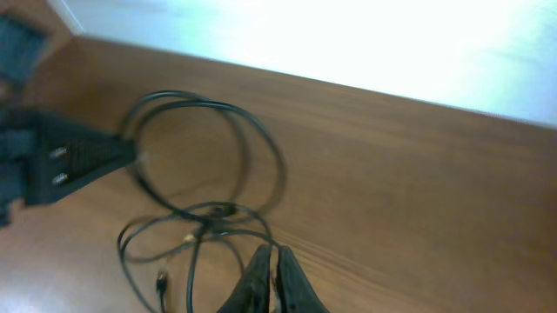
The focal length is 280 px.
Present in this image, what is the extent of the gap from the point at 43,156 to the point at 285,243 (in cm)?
35.8

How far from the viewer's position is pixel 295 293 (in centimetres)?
6.2

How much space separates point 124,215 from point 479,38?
0.712 metres

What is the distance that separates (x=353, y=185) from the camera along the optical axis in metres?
0.518

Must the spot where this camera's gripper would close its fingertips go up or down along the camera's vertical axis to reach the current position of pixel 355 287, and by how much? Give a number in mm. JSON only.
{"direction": "down", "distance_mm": 162}

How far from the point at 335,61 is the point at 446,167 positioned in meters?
0.316

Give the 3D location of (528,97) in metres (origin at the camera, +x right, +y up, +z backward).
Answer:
(0.476, 0.110, -0.527)

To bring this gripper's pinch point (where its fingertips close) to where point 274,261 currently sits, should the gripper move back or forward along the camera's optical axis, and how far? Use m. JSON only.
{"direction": "forward", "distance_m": 0.360}

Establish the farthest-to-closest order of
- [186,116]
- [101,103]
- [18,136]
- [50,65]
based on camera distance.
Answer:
1. [50,65]
2. [101,103]
3. [186,116]
4. [18,136]

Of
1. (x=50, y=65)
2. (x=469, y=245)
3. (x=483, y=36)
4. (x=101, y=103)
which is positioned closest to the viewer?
(x=469, y=245)

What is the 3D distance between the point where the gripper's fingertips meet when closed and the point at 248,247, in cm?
39.8

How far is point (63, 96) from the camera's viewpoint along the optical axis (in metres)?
0.747

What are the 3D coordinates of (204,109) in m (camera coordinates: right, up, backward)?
(-0.170, 0.109, -0.666)

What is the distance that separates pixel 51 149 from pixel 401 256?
46.0 centimetres

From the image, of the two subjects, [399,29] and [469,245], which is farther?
[399,29]

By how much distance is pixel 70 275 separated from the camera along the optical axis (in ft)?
1.549

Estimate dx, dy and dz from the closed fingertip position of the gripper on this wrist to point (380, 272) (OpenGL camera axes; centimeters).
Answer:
(16.1, -14.4, -33.6)

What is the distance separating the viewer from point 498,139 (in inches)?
21.47

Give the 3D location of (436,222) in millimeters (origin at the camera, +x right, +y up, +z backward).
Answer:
(266, -110, -466)

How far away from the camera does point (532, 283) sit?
15.91 inches

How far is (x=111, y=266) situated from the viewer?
474mm

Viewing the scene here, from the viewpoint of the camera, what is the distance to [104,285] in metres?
0.458

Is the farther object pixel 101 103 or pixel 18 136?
pixel 101 103

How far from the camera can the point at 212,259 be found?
0.466m

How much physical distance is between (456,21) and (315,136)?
0.316 metres

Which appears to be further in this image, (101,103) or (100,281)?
(101,103)

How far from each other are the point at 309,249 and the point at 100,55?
82.9 centimetres
